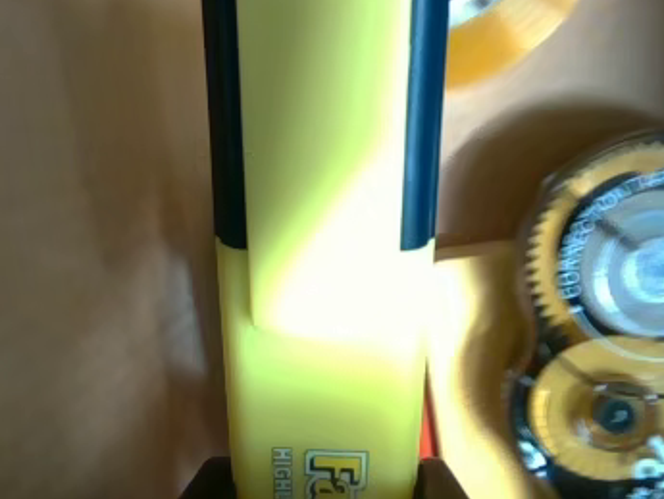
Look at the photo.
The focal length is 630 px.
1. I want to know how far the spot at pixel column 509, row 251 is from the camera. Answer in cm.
About 12.7 cm
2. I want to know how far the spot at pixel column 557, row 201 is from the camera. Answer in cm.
About 11.4 cm
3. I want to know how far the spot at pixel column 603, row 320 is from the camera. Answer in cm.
About 11.2 cm
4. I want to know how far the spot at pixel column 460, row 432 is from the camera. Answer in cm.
About 13.3 cm
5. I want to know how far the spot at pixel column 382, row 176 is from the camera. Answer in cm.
About 6.4 cm
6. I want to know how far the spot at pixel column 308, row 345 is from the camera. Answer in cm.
About 7.0 cm
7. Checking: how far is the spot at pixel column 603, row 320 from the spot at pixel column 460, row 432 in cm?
About 4.0 cm
